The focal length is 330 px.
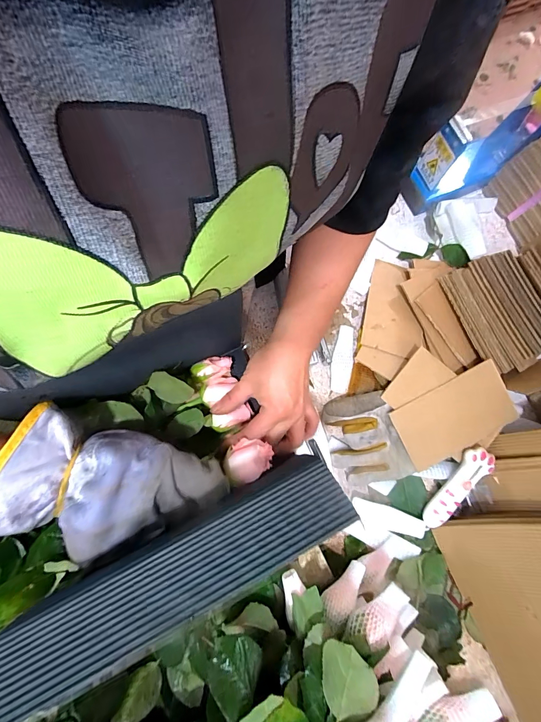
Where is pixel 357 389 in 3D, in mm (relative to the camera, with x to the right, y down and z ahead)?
(111, 37, 428)

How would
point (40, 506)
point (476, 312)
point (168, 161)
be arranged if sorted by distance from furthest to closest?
1. point (476, 312)
2. point (40, 506)
3. point (168, 161)

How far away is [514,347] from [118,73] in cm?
47.5

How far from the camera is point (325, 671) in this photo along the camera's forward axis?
0.867 ft

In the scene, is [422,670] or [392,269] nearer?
[422,670]

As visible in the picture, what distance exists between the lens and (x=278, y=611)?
0.331m

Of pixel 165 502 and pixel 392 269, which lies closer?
pixel 165 502

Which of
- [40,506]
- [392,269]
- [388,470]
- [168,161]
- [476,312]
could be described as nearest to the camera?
[168,161]

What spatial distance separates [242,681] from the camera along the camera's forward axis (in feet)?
0.852

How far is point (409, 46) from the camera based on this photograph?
0.167 m

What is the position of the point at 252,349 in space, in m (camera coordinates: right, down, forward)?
(-0.024, -0.015, 0.439)

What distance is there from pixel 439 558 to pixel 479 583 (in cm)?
4.4

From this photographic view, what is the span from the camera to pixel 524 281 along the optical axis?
41.9 centimetres

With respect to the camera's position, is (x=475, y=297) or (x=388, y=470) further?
(x=475, y=297)

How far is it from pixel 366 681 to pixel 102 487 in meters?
0.239

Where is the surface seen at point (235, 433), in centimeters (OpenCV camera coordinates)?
(-3.7, 7.7, 35.0)

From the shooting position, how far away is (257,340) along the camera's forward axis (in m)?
0.439

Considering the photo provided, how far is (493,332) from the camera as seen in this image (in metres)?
0.417

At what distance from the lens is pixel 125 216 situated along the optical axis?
0.134 metres

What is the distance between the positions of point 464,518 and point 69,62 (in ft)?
1.656

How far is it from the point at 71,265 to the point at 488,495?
0.465 metres

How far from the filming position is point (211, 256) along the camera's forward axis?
0.517 feet

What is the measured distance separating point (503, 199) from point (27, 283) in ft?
1.978
